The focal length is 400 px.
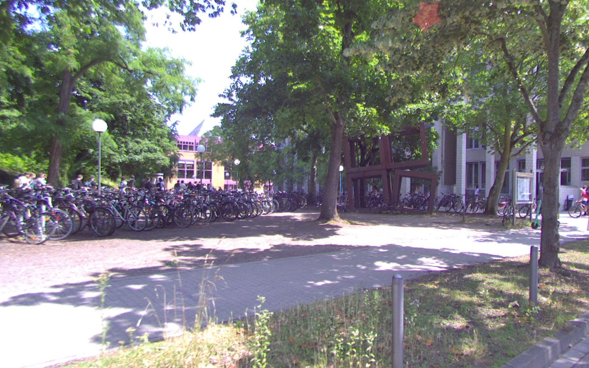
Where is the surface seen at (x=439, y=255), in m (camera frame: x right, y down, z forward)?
(3.07, 1.46, 8.38)

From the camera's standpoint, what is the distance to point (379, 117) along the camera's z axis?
44.2ft

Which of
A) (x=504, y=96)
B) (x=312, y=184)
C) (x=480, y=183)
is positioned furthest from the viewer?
(x=480, y=183)

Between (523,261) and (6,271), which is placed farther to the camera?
(523,261)

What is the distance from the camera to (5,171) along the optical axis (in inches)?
1217

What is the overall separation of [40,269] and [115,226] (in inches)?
229

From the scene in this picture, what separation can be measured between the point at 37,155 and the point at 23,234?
28.6 m

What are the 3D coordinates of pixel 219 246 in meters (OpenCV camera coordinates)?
(-1.61, 1.31, 8.70)

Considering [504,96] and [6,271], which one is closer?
[6,271]

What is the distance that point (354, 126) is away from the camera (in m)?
14.0

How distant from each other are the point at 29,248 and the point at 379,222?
1127 centimetres

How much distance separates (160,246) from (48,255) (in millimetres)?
1989

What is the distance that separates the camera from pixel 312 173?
31080 mm

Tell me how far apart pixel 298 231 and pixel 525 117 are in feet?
46.6

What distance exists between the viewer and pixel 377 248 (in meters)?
8.98

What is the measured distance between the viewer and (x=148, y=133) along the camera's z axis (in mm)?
35679

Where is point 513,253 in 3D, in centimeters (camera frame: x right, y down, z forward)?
(492, 150, 885)

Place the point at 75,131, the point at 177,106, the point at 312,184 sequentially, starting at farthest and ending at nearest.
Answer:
the point at 312,184 > the point at 177,106 > the point at 75,131

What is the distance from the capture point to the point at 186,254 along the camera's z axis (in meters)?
7.79

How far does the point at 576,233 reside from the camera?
43.5 feet

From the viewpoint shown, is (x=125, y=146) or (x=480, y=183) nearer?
(x=125, y=146)

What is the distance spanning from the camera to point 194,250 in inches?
320

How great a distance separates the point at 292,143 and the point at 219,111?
28.0 feet
